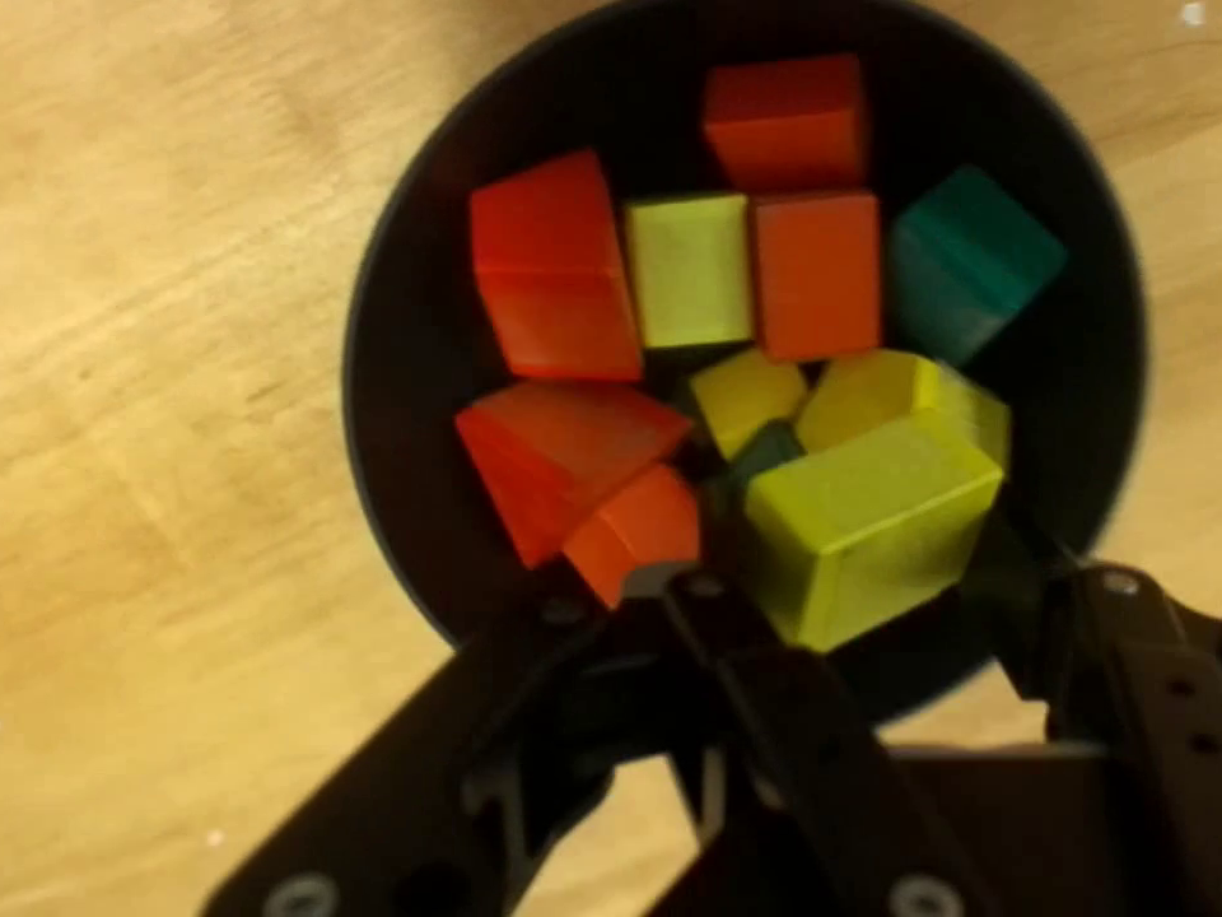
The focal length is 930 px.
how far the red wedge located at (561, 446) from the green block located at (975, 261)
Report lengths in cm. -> 10.3 cm
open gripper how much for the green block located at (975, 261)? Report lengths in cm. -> 3.7 cm
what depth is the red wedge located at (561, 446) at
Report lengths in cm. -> 21.9 cm
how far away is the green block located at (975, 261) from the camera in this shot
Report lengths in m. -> 0.207 m
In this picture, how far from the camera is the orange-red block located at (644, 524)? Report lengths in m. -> 0.215 m
